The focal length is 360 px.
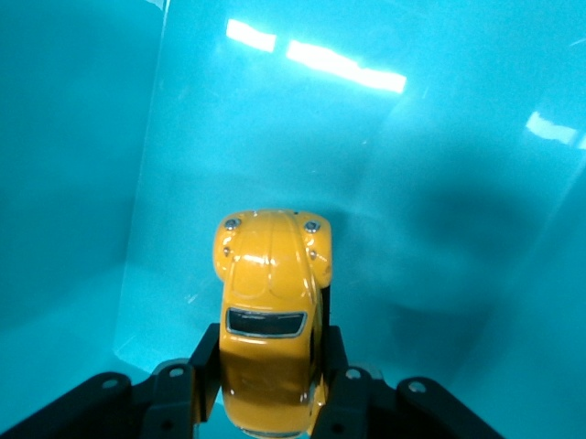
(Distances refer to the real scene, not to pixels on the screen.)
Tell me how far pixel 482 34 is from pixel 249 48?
11.2cm

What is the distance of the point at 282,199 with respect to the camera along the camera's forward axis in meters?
0.20

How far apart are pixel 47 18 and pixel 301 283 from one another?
0.13m

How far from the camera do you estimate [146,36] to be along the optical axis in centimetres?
17.6

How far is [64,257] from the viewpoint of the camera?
17.6 centimetres

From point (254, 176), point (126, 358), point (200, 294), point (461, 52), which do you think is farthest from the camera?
point (126, 358)

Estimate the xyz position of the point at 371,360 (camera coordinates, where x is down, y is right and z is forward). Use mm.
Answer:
(85, 46, 218)

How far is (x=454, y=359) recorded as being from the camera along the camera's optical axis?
20.4cm

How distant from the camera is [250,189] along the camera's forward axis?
203mm

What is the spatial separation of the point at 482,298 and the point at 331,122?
12.5cm

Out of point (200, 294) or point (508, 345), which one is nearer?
point (508, 345)

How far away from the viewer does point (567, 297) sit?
153mm

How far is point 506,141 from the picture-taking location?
170mm

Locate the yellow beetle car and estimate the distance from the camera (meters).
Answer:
(270, 303), 0.129 meters

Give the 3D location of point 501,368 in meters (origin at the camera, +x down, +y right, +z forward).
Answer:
(0.073, 0.103, 0.176)

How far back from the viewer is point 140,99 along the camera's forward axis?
18.9 centimetres

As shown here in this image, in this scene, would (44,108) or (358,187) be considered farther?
(358,187)

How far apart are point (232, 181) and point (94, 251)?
86 millimetres
